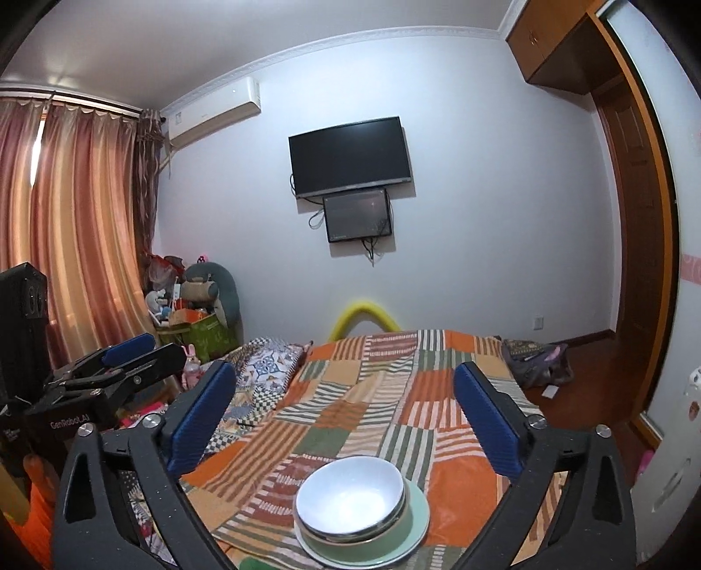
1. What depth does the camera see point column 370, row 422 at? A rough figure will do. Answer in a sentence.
The depth of point column 370, row 422 is 57 cm.
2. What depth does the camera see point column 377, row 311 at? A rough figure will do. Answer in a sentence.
The depth of point column 377, row 311 is 174 cm.
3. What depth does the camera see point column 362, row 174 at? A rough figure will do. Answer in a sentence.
The depth of point column 362, row 174 is 153 cm.
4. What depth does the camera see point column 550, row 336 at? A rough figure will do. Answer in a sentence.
The depth of point column 550, row 336 is 158 cm.
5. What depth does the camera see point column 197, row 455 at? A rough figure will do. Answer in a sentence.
The depth of point column 197, row 455 is 8 cm.
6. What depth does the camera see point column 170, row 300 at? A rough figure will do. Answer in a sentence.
The depth of point column 170, row 300 is 169 cm.
